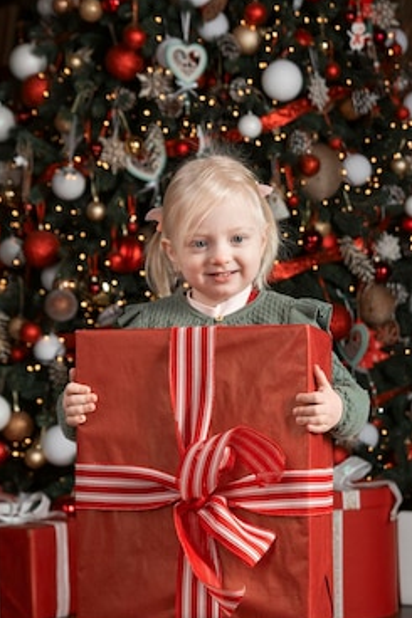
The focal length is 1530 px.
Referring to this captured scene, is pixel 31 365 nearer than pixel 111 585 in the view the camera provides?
No

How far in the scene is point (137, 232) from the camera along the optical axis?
4.76 m

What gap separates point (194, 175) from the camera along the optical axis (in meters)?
2.41

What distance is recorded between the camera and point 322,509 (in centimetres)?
226

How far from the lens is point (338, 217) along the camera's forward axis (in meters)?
4.78

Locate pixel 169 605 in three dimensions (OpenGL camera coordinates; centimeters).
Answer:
(-5, -44, -224)

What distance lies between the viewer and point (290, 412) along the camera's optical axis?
223 centimetres

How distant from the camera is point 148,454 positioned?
2290 millimetres

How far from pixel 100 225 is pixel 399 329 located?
1028 mm

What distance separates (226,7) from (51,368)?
4.11 ft

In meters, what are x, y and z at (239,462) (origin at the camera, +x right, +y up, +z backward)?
(0.05, -0.23, -2.24)

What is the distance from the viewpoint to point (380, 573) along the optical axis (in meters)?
4.36

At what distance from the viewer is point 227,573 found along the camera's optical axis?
2.23 metres

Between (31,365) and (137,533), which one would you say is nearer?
(137,533)

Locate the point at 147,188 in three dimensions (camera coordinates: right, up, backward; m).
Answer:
(-0.18, 0.37, -4.69)

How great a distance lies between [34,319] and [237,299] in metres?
2.52

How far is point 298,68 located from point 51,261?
0.97m

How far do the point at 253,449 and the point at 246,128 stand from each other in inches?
99.3

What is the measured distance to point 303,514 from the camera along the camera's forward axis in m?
2.22

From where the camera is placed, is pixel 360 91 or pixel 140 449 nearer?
pixel 140 449

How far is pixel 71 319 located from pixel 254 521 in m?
2.60
